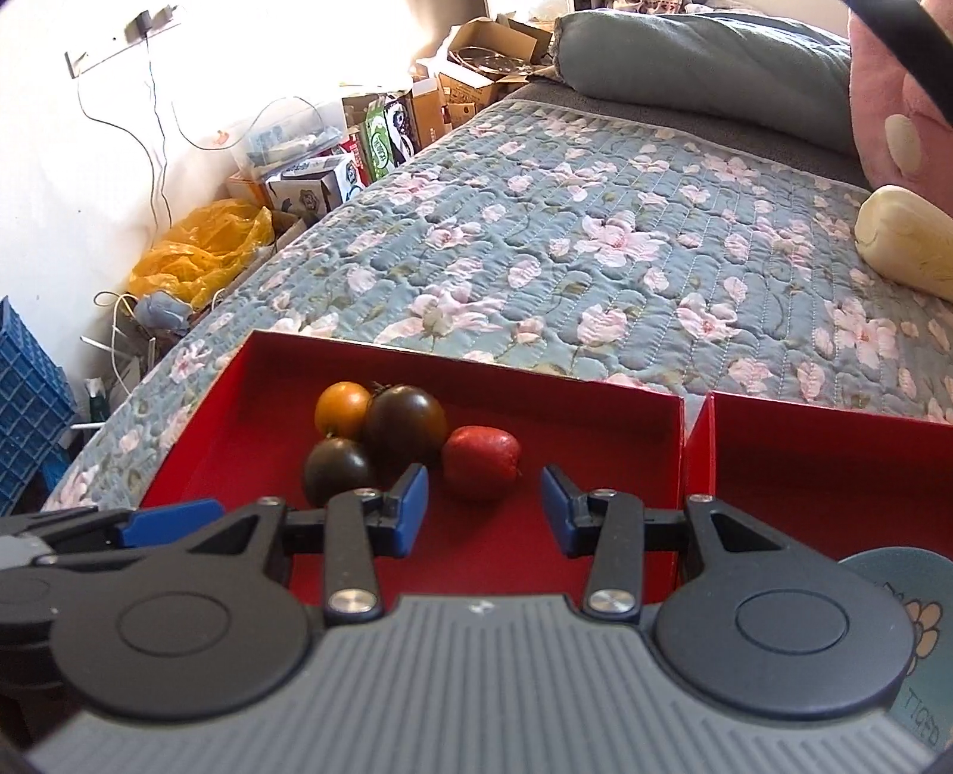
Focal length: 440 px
> With the gripper opened to 1.9 cm, will the reddish fruit @ column 481, row 458 fit between the fingers?
no
> If I'm looking through this camera, how far away is the reddish fruit @ column 481, row 458 in centimetres?
around 17.6 cm
> Q: distance between the orange fruit @ column 342, row 404 and the flowered quilt @ column 551, row 240 in centimetres?
around 19.7 cm
